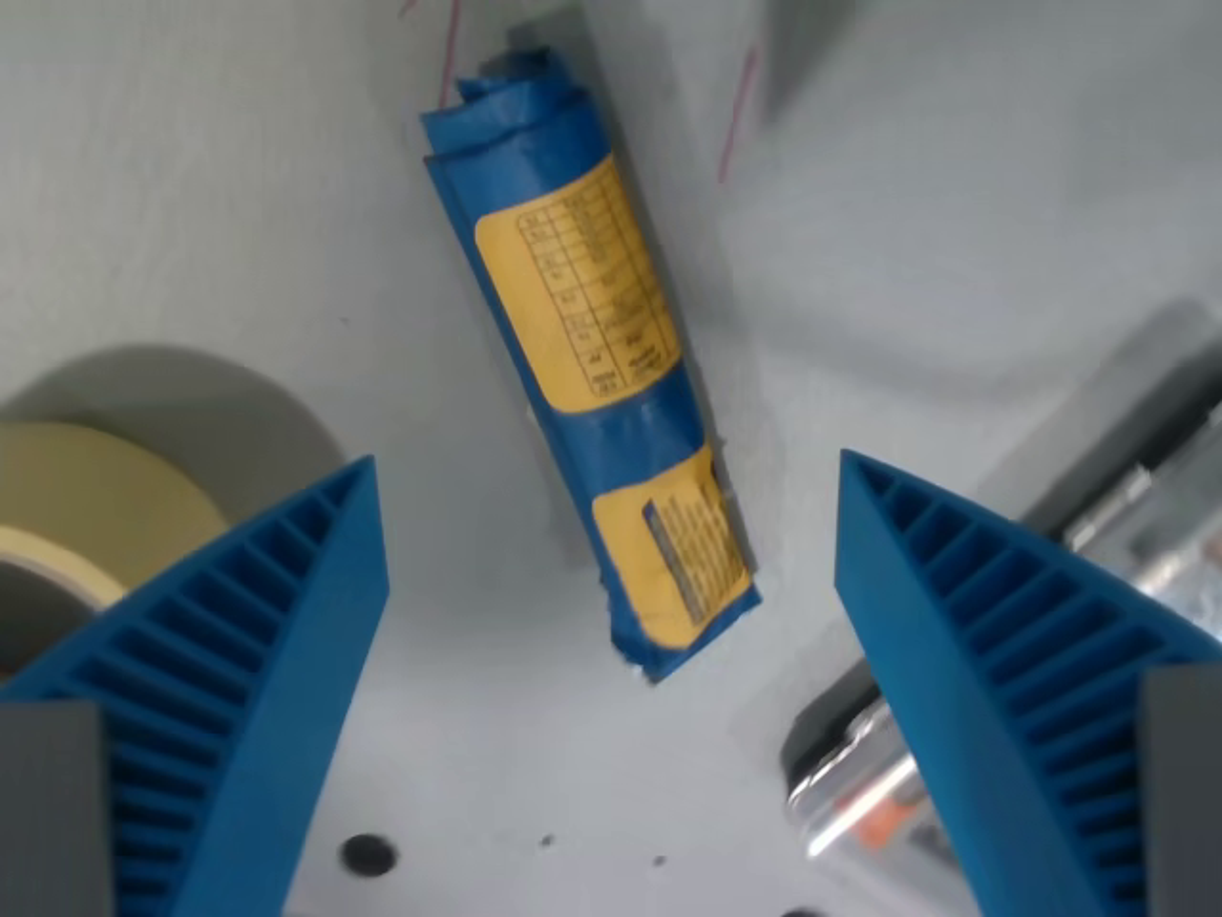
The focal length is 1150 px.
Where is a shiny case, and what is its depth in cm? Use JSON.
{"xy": [1165, 530], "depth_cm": 29.0}
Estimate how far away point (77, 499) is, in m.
0.265
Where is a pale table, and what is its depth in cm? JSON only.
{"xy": [228, 213], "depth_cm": 26.8}
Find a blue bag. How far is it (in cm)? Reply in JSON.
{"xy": [587, 363], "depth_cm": 25.5}
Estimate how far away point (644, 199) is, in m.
0.269
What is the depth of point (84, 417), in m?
0.290
